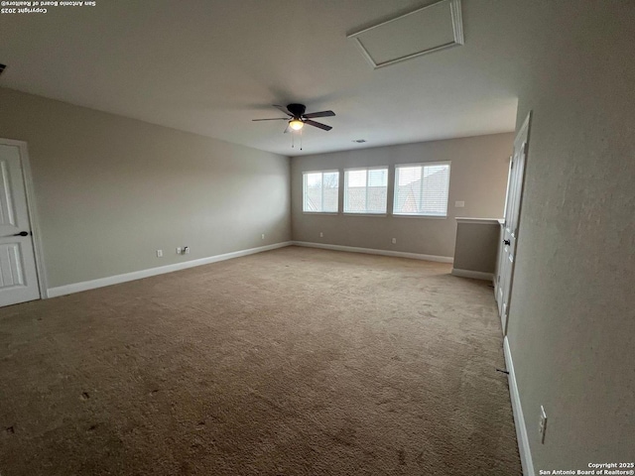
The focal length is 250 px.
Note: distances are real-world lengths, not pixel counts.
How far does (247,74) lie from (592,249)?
3073 mm

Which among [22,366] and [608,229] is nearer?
[608,229]

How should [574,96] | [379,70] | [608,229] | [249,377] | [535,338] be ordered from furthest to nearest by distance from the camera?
[379,70] → [249,377] → [535,338] → [574,96] → [608,229]

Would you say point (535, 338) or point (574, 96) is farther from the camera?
point (535, 338)

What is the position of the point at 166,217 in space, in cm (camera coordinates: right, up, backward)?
(-289, 39, -485)

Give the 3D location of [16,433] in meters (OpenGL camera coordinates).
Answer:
(-1.78, -1.16, -1.50)

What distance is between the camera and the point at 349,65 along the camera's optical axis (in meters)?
2.53

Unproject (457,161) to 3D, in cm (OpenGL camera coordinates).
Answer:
(296, 162, -536)

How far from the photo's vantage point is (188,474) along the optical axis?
1.27 metres

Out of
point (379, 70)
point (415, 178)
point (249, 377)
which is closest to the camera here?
point (249, 377)

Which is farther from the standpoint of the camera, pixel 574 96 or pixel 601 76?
pixel 574 96

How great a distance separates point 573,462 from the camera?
2.71ft

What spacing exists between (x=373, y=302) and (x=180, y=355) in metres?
2.28

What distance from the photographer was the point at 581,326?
0.88 metres

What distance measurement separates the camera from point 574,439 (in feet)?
2.72

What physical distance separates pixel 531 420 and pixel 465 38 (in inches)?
107

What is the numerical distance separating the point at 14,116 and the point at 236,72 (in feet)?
9.87

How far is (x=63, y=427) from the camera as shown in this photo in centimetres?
155

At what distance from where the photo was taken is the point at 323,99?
133 inches

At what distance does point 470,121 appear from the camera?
4230mm

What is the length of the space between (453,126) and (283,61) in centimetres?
345

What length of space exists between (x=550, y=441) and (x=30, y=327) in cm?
441

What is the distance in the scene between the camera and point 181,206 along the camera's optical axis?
5.07 metres
